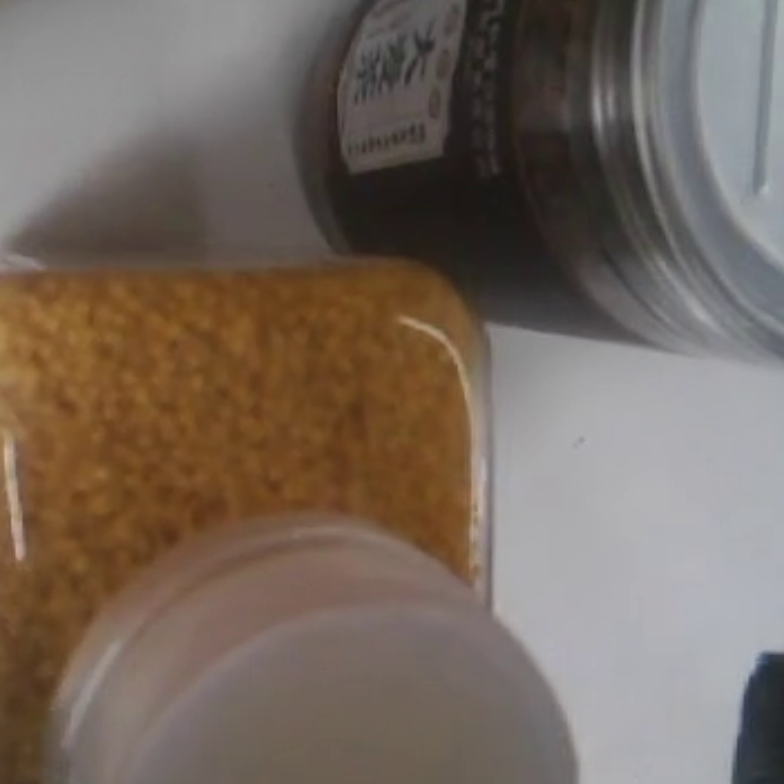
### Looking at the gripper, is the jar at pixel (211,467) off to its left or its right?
left

